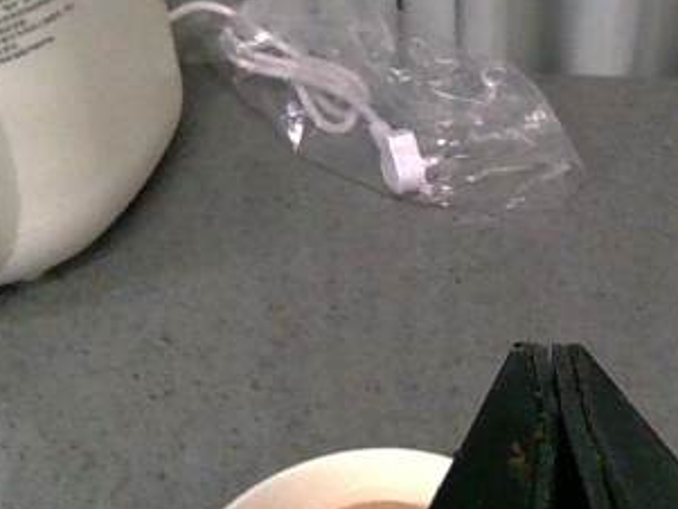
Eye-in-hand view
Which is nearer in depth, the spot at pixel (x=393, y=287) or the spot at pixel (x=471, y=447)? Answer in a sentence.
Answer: When the spot at pixel (x=393, y=287) and the spot at pixel (x=471, y=447) are compared by distance to the camera, the closer is the spot at pixel (x=471, y=447).
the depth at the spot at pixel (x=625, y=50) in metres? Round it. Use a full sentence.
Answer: The camera's distance to the spot at pixel (x=625, y=50) comes out to 0.60 m.
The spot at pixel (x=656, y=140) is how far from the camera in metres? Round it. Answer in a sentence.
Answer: The spot at pixel (x=656, y=140) appears at a camera distance of 0.52 m.
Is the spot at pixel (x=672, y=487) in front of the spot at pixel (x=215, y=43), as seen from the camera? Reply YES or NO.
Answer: YES.
